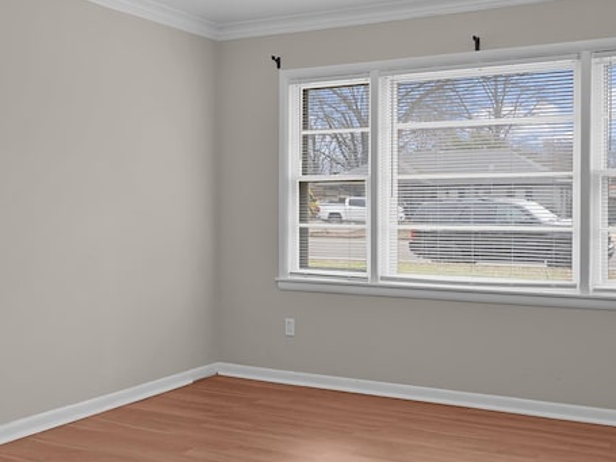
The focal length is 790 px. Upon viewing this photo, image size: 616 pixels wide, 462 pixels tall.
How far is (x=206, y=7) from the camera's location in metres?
5.30

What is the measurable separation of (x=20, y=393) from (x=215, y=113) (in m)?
2.61

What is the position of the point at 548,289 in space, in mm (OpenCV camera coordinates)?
(1481, 359, 4943)

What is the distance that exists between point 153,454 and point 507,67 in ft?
10.4

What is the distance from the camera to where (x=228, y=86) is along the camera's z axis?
593 cm

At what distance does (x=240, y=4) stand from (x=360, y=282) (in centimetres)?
204

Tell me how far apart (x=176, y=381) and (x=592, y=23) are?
354cm

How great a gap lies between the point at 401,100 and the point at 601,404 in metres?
2.29

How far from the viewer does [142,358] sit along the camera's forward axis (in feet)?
17.1

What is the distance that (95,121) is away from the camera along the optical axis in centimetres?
479

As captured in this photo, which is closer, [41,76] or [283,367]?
[41,76]

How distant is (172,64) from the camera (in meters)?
5.48

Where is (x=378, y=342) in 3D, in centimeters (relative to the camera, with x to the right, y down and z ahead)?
(48, 76, 540)

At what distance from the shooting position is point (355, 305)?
5486 millimetres

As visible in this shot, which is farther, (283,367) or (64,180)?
(283,367)

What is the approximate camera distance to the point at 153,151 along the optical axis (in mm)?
5309

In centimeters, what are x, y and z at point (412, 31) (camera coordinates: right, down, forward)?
(68, -131, 526)

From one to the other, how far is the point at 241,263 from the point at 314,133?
3.64 feet

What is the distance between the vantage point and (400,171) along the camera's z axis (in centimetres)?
541

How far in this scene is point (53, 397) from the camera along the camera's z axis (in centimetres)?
449

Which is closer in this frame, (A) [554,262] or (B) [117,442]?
(B) [117,442]
